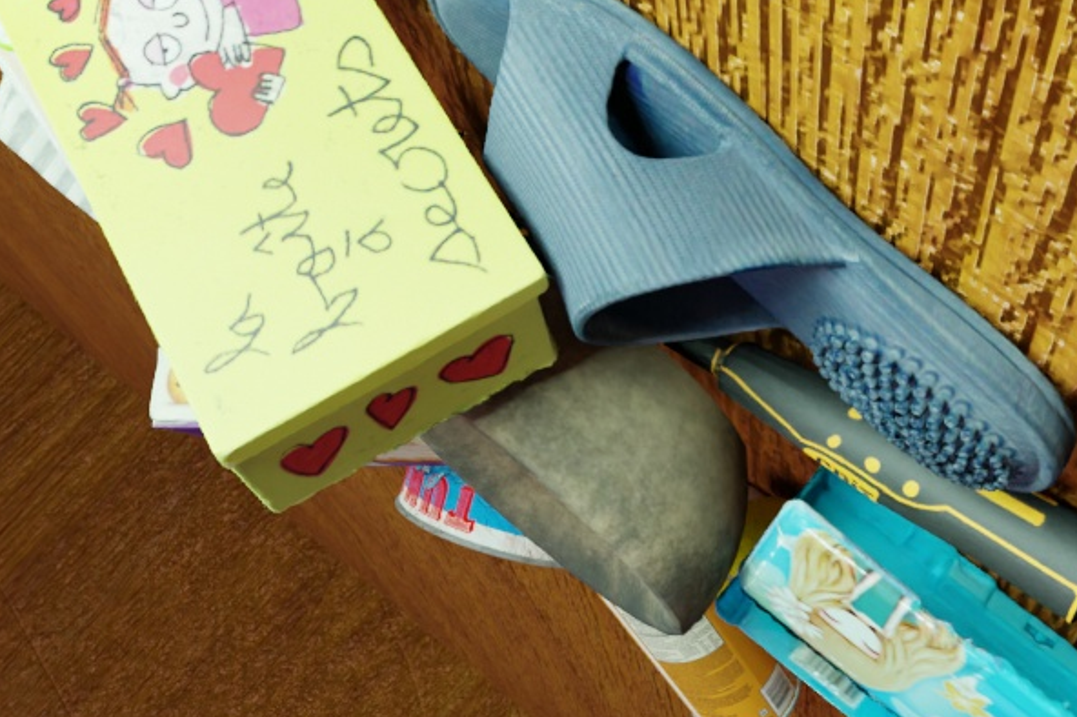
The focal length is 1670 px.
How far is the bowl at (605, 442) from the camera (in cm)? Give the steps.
Edges: (454, 416), (694, 625)
Physical size ≈ 12.7 cm
Size in the image = √((694 − 454)² + (625 − 416)²) = 318 px
Depth = focal length × physical size / size in the image = 1670 × 12.7 / 318 = 66.7 cm
